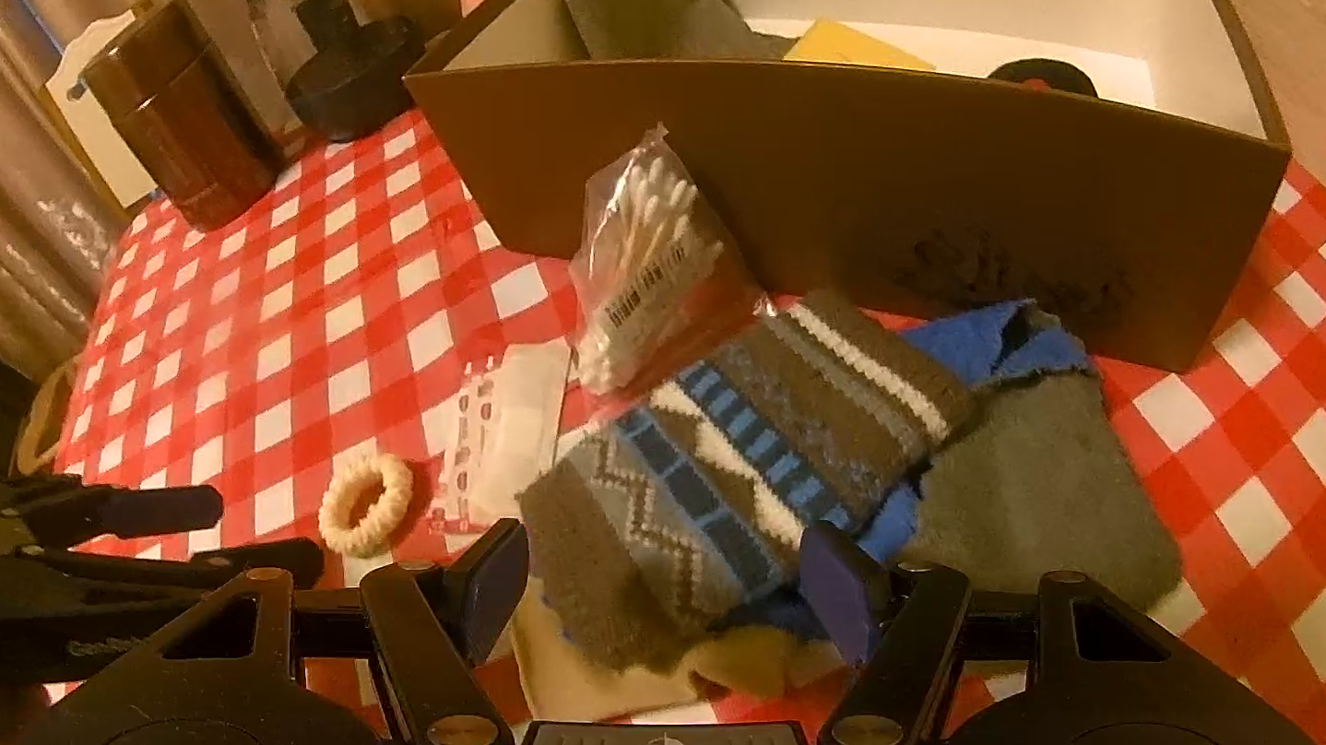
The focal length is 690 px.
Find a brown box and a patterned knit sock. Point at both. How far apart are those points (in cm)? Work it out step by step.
Brown box: pixel (940, 190), depth ≈ 20.9 cm
Patterned knit sock: pixel (673, 519), depth ≈ 20.5 cm
Offset in the image plane ≈ 13.6 cm
Depth offset = 20.9 − 20.5 = 0.4 cm
Straight-line distance = √(offset in the image plane² + depth offset²) = √(13.6² + 0.4²) = 13.6 cm
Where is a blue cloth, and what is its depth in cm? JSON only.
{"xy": [996, 344], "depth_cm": 22.0}
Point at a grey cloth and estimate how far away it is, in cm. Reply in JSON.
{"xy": [647, 3], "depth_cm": 37.4}
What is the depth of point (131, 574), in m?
0.14
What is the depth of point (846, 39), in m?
0.32
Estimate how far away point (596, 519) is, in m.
0.21
